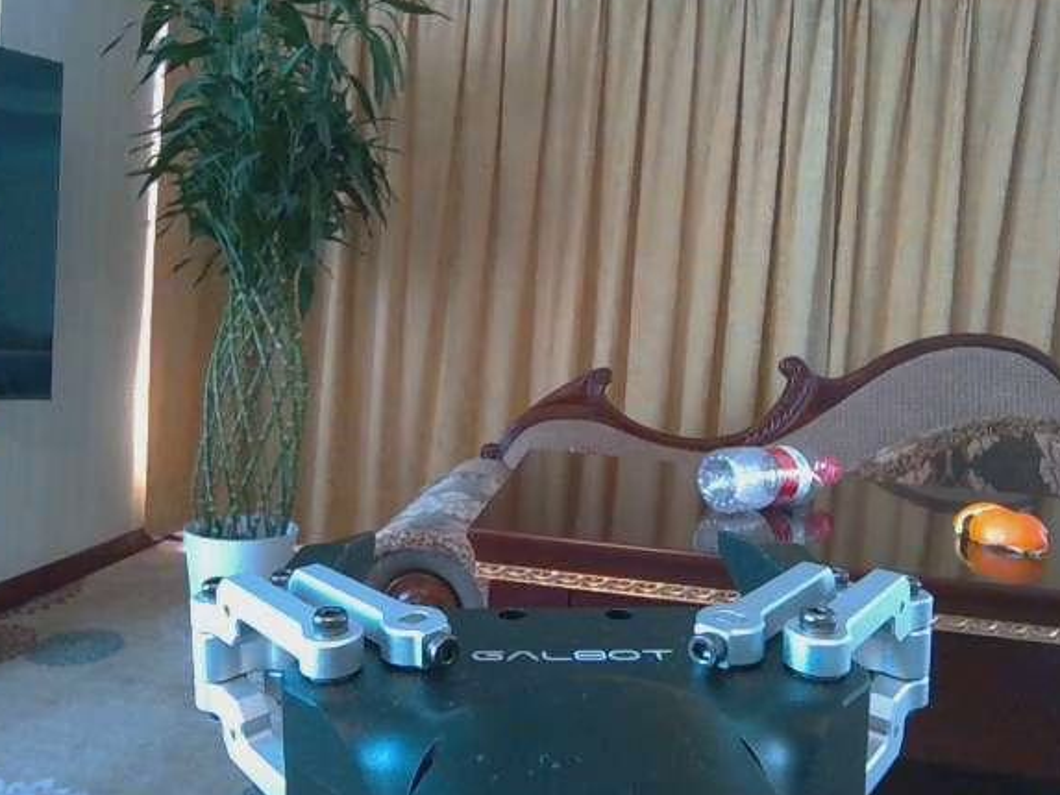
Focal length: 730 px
**I'm trying to figure out if the bottle at (740, 479) or the potted plant is closer to the camera. Which?**
The bottle, it seems.

**Check whether the width of the bottle at (740, 479) is under 0.03m. Write 1 for yes and 0 for no.**
0

**From the camera, how far is the white pot?**
Estimated at 2.03m.

